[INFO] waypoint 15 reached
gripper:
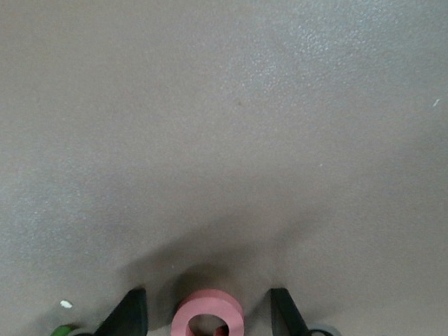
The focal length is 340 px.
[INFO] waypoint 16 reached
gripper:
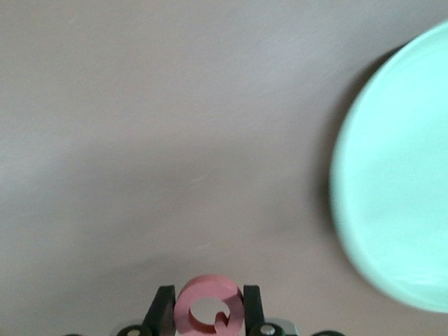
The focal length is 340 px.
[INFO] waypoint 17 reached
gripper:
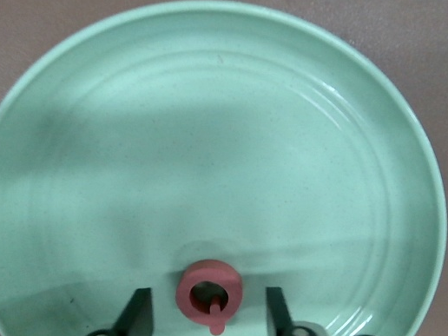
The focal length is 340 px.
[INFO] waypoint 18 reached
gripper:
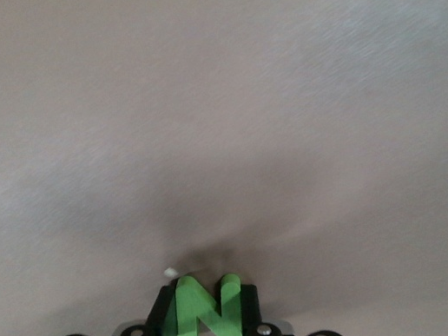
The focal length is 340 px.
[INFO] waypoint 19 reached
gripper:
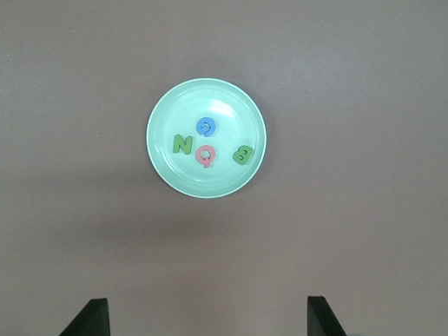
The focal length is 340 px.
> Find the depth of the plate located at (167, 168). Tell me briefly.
About 578mm from the camera.
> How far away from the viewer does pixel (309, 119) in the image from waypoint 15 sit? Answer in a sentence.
The depth is 141mm.
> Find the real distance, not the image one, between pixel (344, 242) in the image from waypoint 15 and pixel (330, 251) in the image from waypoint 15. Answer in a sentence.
I get 7mm.
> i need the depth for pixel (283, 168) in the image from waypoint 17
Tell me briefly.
About 152mm.
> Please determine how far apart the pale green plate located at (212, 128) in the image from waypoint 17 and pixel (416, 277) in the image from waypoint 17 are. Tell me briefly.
About 112mm.
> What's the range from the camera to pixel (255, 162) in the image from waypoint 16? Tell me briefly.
Close to 234mm.
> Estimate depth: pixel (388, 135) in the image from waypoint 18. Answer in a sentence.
It's roughly 141mm from the lens.
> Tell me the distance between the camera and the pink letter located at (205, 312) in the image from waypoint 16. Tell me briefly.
Depth: 250mm.
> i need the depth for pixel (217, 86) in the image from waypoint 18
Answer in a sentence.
The depth is 145mm.
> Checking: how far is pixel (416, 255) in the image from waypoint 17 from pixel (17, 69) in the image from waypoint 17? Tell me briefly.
Around 192mm.
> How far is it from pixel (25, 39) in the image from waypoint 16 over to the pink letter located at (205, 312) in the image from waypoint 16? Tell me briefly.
Somewhere around 225mm.
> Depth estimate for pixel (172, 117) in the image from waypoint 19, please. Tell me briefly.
Close to 576mm.
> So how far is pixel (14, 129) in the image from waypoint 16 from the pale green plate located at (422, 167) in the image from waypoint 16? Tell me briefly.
roughly 283mm
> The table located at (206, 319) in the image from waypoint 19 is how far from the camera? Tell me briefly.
Estimated at 635mm.
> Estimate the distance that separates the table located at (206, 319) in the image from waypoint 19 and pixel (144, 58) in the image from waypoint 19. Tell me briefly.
Roughly 490mm in a straight line.
